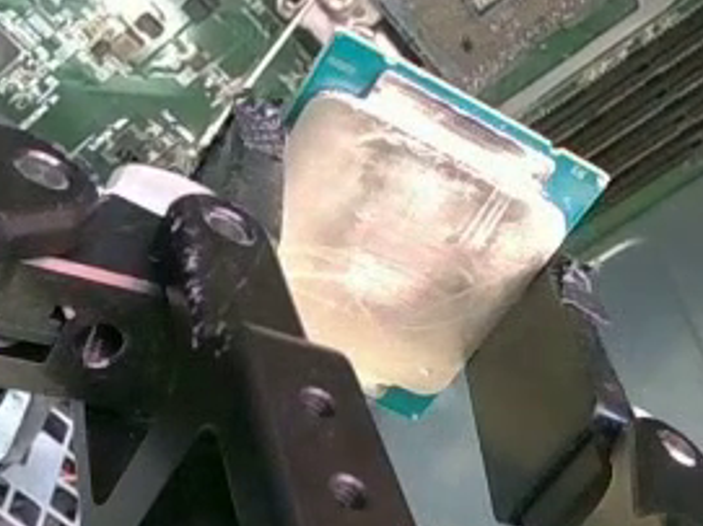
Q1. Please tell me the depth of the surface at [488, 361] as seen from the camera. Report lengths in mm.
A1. 153 mm

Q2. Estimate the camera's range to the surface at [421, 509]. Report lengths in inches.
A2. 11.7 in

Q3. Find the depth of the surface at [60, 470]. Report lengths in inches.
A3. 13.5 in

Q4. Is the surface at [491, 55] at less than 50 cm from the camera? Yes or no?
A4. yes

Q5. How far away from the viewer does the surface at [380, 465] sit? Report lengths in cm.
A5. 8.3 cm

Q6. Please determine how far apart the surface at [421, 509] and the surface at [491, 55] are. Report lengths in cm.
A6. 13.1 cm

